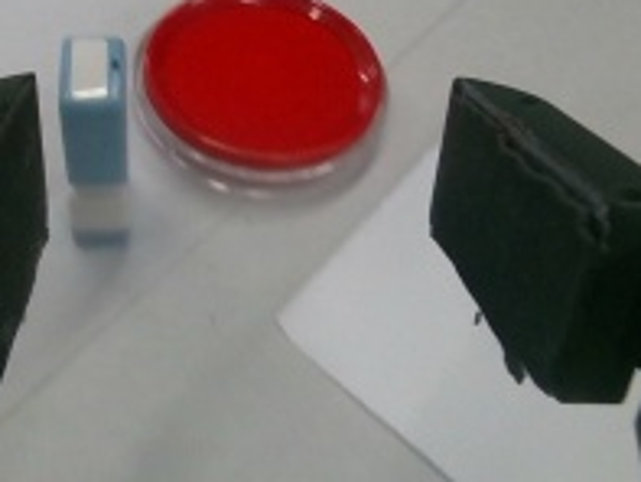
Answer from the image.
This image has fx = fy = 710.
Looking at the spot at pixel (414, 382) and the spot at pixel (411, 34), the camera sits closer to the spot at pixel (414, 382).
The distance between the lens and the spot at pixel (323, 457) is 178 millimeters.
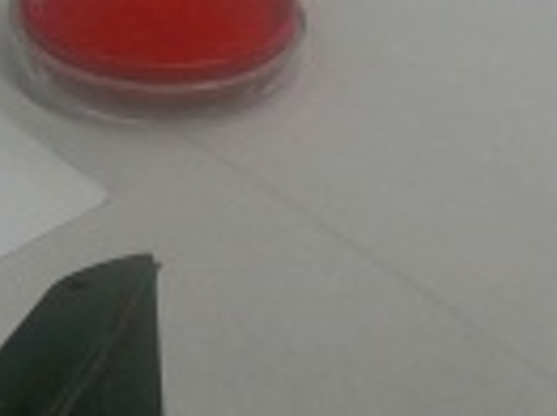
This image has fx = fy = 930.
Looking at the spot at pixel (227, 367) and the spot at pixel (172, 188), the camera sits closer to the spot at pixel (227, 367).
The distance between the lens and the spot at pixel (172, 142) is 233 millimeters.
